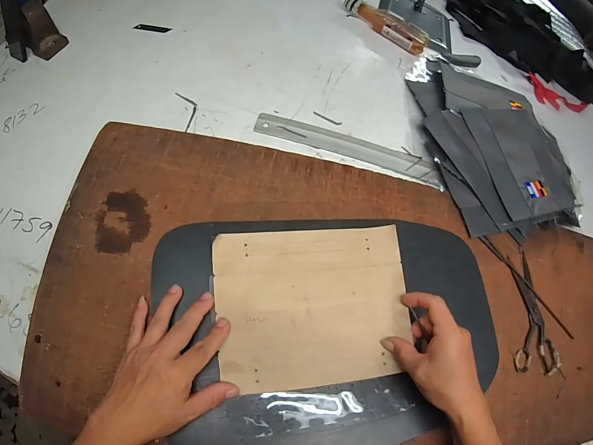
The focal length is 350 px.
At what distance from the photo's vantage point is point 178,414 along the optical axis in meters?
0.268

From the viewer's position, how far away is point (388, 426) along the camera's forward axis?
33.6cm

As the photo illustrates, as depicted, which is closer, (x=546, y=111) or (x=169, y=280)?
(x=169, y=280)

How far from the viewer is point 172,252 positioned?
0.381m

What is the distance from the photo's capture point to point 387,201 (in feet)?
1.501

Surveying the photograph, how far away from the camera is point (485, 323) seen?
410 mm

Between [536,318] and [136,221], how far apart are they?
1.830ft

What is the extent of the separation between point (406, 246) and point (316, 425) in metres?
0.244

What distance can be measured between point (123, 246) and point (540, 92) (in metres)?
0.951

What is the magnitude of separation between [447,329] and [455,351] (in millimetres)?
25

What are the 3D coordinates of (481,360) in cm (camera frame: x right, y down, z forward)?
(23.7, 17.5, 38.3)

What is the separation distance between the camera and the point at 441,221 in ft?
1.512

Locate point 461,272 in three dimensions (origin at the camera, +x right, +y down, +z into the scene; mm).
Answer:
(222, 66, 433)

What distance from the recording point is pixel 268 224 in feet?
1.359

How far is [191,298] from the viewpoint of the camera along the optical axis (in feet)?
1.182

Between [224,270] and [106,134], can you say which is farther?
[106,134]

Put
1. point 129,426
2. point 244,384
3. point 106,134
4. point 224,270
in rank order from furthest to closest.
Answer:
point 106,134, point 224,270, point 244,384, point 129,426

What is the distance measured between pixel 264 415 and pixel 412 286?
8.99 inches

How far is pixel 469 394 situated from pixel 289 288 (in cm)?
22.4

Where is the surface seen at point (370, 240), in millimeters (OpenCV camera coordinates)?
(88, 21, 415)

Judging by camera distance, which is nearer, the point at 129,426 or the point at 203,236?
the point at 129,426

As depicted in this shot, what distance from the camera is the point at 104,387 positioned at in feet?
0.994

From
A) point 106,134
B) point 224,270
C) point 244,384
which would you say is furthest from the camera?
point 106,134
